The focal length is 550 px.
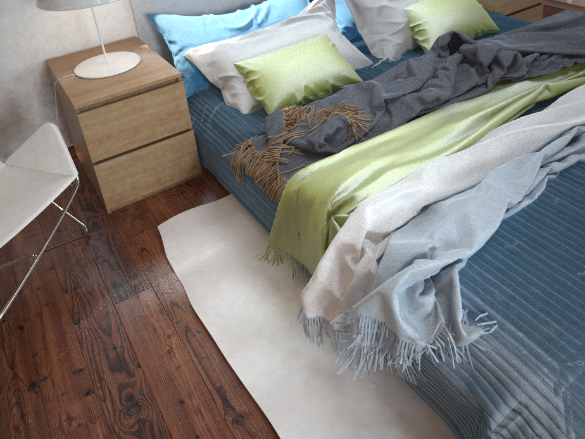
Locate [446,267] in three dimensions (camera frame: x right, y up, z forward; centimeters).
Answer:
(40, -12, 148)

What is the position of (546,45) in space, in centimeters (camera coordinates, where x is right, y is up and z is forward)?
(106, 71, 220)

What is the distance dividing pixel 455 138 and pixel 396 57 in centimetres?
89

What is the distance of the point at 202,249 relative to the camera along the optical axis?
208cm

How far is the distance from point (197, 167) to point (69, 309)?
79cm

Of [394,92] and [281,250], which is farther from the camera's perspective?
[394,92]

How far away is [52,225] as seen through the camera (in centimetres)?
232

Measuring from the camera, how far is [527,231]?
1569mm

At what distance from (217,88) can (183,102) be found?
0.32 metres

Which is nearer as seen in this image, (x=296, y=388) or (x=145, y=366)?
(x=296, y=388)

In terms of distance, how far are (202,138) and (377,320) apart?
126 cm

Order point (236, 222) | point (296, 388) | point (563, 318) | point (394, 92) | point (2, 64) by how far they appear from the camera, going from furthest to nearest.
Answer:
point (2, 64) → point (236, 222) → point (394, 92) → point (296, 388) → point (563, 318)

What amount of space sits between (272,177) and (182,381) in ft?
2.27

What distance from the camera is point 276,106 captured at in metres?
2.20

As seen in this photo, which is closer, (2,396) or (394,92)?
(2,396)

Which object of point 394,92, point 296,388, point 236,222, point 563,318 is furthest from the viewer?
point 236,222

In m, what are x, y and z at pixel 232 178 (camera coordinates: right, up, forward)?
(-0.23, 0.16, 2.17)

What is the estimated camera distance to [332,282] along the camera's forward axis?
153cm

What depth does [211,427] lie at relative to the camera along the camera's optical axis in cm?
157

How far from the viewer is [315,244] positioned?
1698 millimetres

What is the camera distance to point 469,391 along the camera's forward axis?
4.34 ft

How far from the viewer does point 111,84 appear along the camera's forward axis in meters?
2.14

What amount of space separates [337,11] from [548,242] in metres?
1.75
